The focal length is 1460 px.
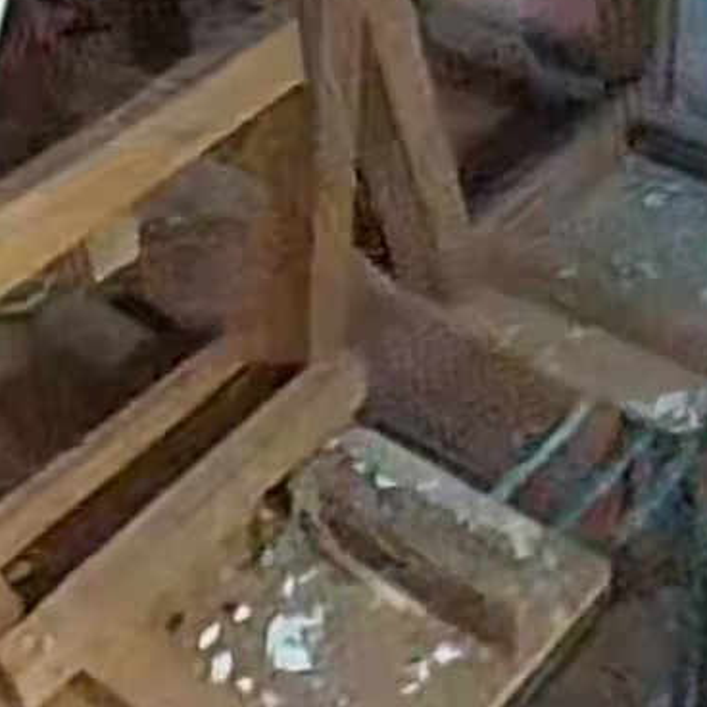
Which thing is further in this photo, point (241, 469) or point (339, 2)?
point (241, 469)

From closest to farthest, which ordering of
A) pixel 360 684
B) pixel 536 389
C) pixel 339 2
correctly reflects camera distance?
pixel 339 2, pixel 360 684, pixel 536 389

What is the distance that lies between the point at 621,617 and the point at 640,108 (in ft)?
2.31

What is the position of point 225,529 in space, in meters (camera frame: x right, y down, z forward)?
(-0.077, 0.106, 0.893)

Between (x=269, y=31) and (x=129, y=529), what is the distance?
0.31 metres

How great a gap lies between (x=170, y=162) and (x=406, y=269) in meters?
0.34

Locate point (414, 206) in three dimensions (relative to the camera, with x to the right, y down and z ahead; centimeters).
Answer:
(4.2, -10.3, 101.6)

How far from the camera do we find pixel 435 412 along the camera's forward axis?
3.434 feet

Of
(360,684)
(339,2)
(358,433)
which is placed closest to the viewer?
(339,2)

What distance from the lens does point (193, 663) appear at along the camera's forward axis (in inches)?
33.92

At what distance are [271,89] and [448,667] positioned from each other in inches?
13.45

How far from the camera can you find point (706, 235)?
1078mm

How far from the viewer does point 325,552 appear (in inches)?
35.07

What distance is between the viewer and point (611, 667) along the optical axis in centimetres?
158.5

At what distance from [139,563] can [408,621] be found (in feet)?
0.53

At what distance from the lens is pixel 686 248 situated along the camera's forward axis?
1.08 m

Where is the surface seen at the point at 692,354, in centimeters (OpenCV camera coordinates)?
(23.6, 0.1, 100.9)

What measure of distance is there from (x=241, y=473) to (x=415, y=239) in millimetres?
231

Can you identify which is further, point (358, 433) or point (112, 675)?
point (358, 433)

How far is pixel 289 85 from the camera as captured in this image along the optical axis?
756 mm

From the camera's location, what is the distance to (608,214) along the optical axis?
1.10 metres

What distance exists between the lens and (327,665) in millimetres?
852
